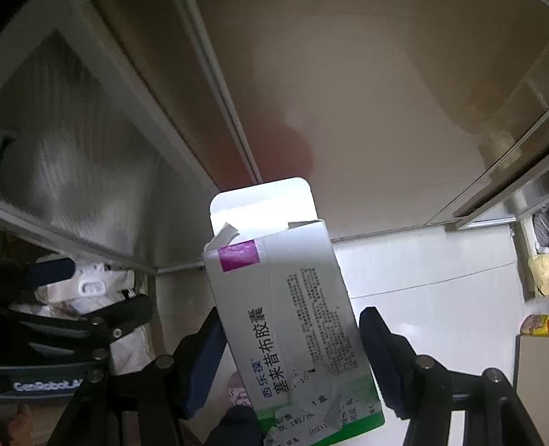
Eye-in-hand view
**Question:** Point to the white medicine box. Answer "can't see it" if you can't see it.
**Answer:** (x=289, y=307)

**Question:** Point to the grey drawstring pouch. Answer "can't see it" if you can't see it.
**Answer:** can't see it

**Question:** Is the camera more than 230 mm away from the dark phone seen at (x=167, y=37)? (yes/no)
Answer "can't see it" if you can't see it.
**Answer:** can't see it

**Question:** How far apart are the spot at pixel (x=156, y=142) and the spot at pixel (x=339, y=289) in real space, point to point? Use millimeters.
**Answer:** 194 mm

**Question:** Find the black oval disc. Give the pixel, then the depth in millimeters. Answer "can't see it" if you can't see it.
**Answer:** can't see it

